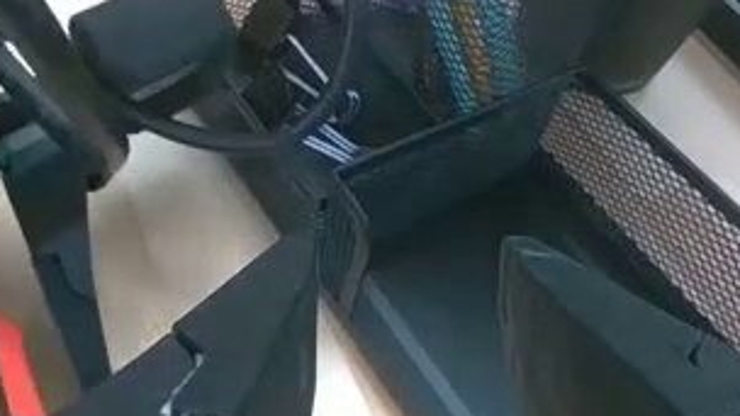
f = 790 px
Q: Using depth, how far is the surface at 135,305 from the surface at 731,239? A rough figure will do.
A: 18 cm
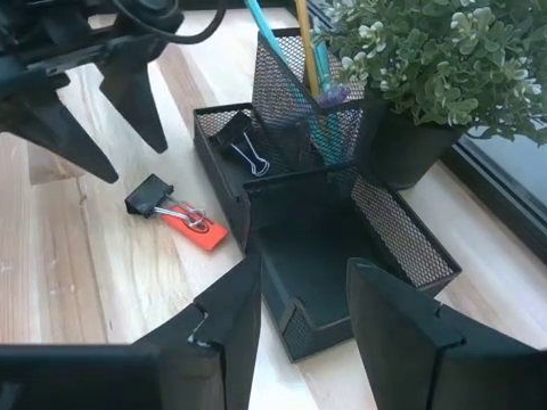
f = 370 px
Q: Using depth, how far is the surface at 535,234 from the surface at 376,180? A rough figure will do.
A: 15 cm
